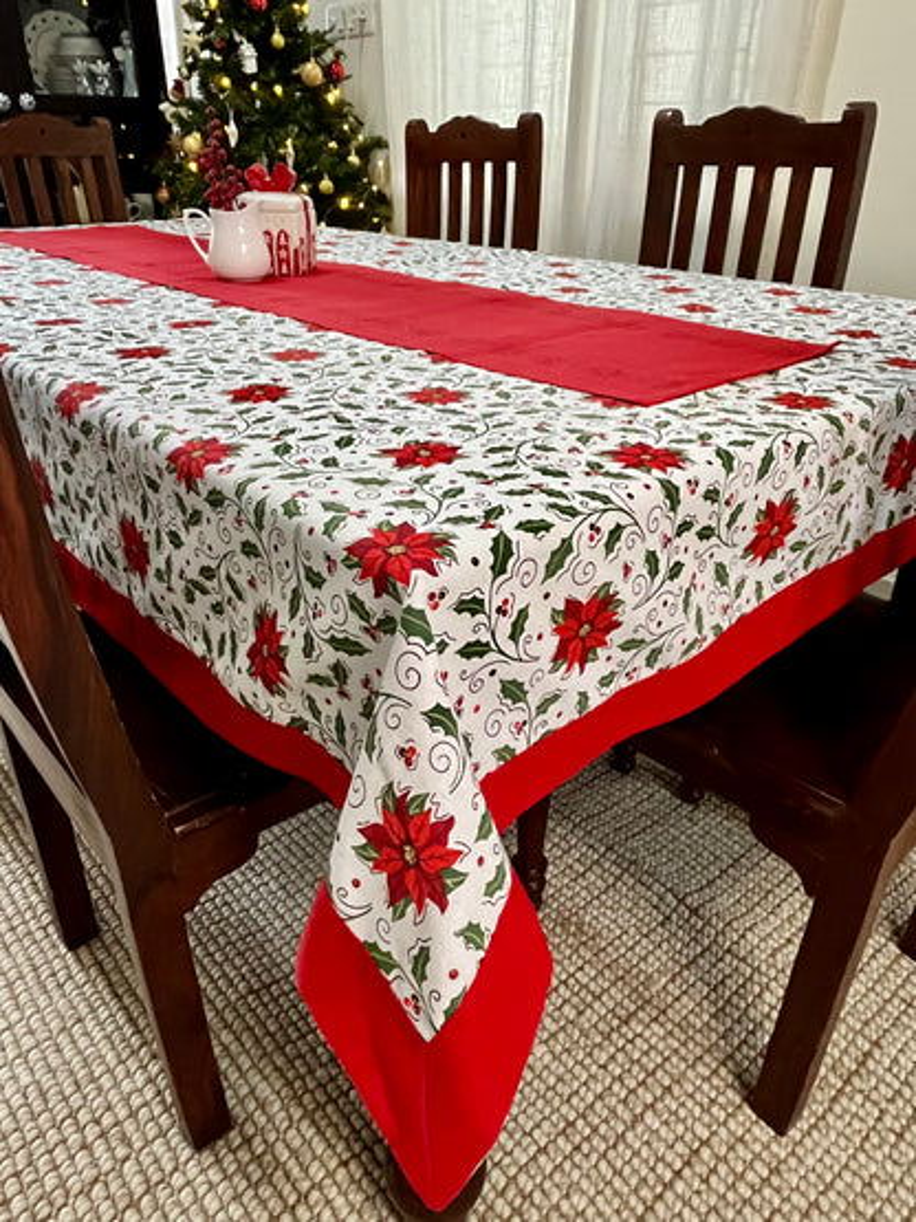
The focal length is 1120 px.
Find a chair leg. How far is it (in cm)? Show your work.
Position in the image: (818, 994)
Edges: (769, 1124), (881, 864)
Size in pixels = sqrt((881 - 769)**2 + (1124 - 864)**2) = 283 px
True size ~ 32.0 cm
Depth = focal length * true size / size in pixels = 1120 * 32.0 / 283 = 126.6 cm
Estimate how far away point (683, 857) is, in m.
1.856
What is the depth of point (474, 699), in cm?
95.0
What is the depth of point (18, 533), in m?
0.888
